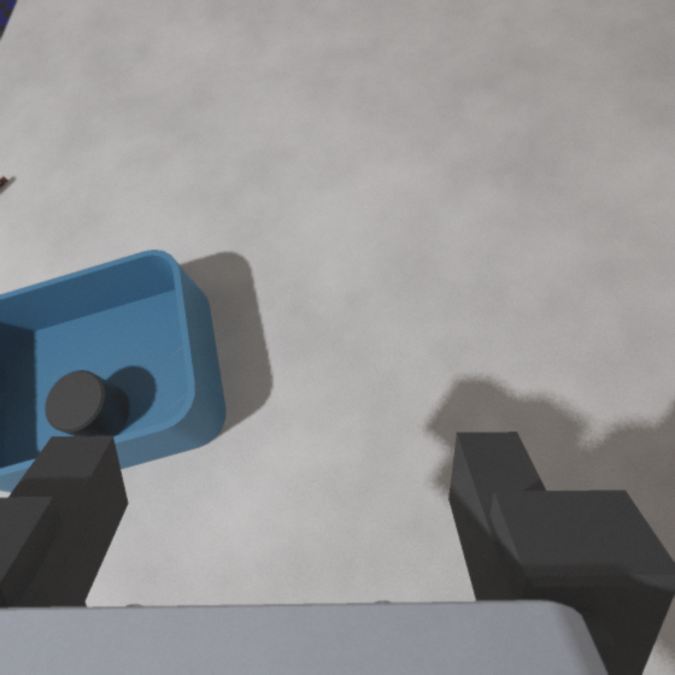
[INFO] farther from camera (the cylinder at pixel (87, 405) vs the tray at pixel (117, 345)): the tray
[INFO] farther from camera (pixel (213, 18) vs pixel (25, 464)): pixel (213, 18)
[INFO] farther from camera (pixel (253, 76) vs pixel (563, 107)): pixel (253, 76)
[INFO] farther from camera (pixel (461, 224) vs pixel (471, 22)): pixel (471, 22)
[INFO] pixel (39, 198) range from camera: 32.8cm
